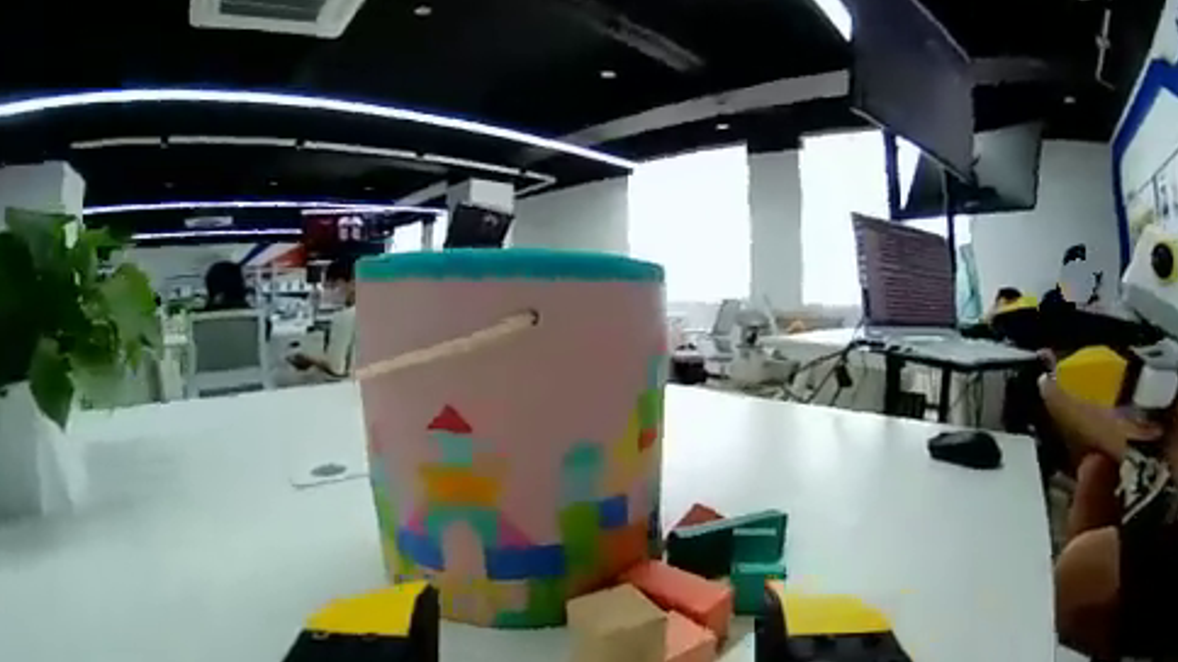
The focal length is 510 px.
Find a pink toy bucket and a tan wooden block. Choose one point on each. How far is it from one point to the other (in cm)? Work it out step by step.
Pink toy bucket: at (509, 434), depth ≈ 23.7 cm
Tan wooden block: at (616, 658), depth ≈ 16.9 cm
Difference across the image ≈ 9.1 cm
Depth difference = 23.7 − 16.9 = 6.8 cm
Total distance = √(difference across the image² + depth difference²) = √(9.1² + 6.8²) = 11.4 cm
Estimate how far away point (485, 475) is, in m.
0.240
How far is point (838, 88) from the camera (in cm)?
334.9
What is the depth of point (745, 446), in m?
0.594
